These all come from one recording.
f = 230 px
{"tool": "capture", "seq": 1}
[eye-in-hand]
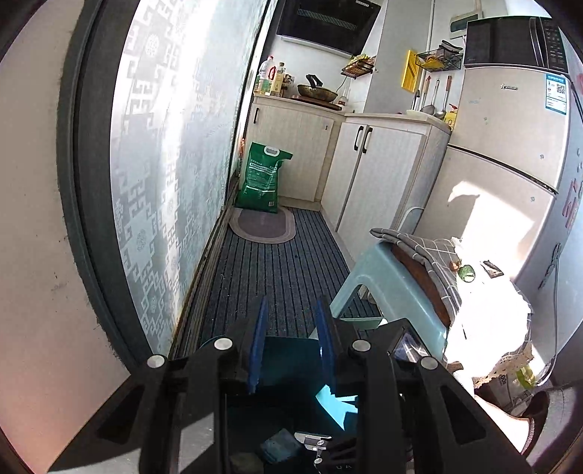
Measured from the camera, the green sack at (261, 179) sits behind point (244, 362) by 51.5 inches.
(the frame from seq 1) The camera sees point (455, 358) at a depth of 6.9 inches.
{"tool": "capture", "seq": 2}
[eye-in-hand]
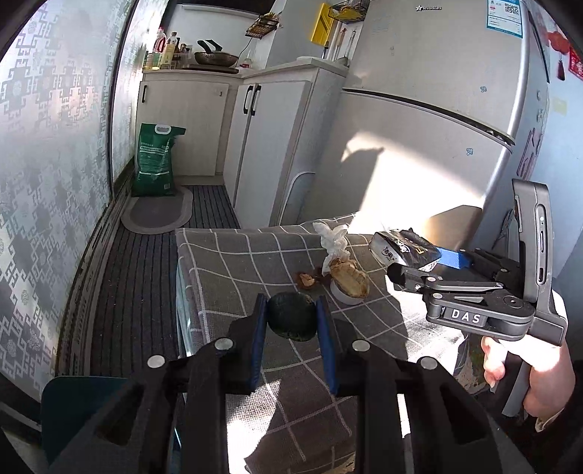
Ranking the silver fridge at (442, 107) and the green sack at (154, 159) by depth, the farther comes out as the green sack.
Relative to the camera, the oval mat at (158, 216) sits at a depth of 39.0 inches.
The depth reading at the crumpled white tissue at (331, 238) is 9.9 inches.
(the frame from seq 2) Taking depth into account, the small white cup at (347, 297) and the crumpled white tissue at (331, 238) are 2.7 inches apart.
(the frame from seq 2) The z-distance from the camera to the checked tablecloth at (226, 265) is 7.8 inches.
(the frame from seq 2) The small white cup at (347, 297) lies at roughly 8.3 inches from the camera.
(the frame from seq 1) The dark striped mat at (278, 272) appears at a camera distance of 37.2 inches.
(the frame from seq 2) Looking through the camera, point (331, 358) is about 3.0 inches away.
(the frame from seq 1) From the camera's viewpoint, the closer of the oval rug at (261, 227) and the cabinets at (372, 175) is the cabinets.
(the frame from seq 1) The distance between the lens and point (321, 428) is 12.1 inches.
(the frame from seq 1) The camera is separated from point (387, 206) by 30.8 inches.
